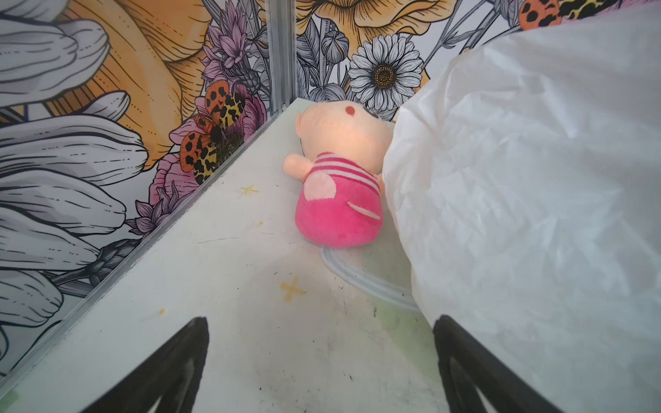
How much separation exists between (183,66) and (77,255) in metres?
0.22

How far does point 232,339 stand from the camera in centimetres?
19.0

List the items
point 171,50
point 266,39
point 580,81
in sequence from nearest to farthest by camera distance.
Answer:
point 580,81
point 171,50
point 266,39

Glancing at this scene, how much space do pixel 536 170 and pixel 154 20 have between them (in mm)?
331

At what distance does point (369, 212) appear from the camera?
0.665 ft

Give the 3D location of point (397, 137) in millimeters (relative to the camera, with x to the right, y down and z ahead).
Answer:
(62, -49, 193)

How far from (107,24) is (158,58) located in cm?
4.8

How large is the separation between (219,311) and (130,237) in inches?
6.41

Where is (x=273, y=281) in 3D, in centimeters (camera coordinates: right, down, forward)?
(-4.8, 7.3, 22.3)

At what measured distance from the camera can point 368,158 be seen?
24.9cm

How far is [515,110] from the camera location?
0.13 metres

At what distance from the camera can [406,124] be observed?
0.630 ft

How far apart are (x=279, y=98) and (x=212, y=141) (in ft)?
0.61

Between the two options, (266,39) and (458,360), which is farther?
(266,39)

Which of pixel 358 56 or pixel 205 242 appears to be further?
pixel 358 56

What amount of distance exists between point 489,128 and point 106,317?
0.32 m

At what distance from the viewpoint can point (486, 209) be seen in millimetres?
130

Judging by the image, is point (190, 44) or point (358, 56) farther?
point (358, 56)

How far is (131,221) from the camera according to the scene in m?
0.27

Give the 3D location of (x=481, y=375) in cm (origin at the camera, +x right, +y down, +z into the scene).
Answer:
(4.5, 4.7, 6.6)

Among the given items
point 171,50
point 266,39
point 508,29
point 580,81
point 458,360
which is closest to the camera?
point 458,360

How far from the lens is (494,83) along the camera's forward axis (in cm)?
14.7

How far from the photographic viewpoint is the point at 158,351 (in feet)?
0.23
